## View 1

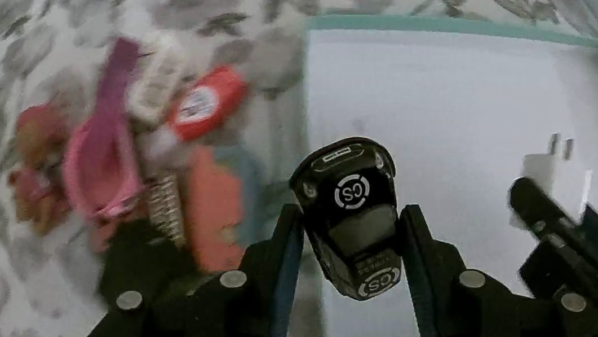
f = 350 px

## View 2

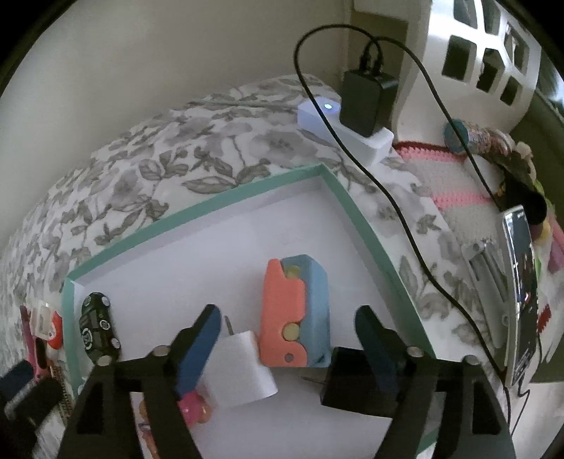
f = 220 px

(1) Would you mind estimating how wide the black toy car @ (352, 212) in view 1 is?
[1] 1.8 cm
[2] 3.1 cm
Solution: [2] 3.1 cm
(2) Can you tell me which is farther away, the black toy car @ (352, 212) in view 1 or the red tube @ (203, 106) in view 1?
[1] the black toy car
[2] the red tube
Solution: [2] the red tube
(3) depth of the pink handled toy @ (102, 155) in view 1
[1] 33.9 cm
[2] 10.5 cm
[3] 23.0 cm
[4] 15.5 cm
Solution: [4] 15.5 cm
